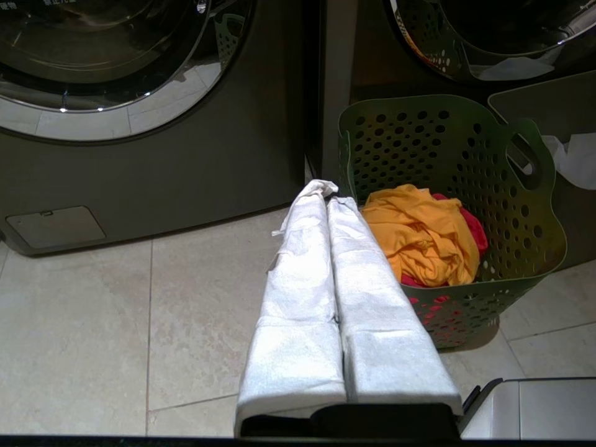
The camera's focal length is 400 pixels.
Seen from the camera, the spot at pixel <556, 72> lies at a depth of 772 millimeters.
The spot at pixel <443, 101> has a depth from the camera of 744 millimeters.
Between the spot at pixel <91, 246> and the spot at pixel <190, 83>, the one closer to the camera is the spot at pixel <190, 83>.
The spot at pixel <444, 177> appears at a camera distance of 844 millimeters.
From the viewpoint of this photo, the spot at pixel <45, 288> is 851 millimeters away.
